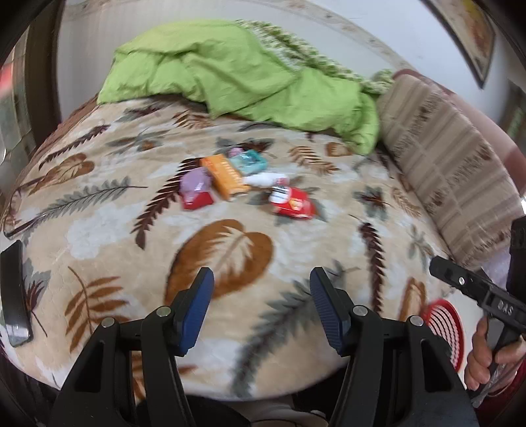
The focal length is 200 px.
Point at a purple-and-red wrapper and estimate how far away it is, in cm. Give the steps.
Location: (196, 192)
Endpoints: (179, 189), (211, 186)
Apparent size = √((211 - 179)² + (189 - 186)²) = 32 px
True size ≈ 5.1 cm
Depth = focal length × true size / apparent size = 200 × 5.1 / 32 = 31.9 cm
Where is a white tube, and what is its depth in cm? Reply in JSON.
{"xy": [263, 179], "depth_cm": 35.9}
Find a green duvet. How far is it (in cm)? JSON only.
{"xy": [236, 75], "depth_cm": 47.7}
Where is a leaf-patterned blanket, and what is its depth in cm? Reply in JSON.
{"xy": [98, 213], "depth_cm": 23.5}
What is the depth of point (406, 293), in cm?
30.0
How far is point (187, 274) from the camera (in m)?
0.228
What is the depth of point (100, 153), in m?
0.318
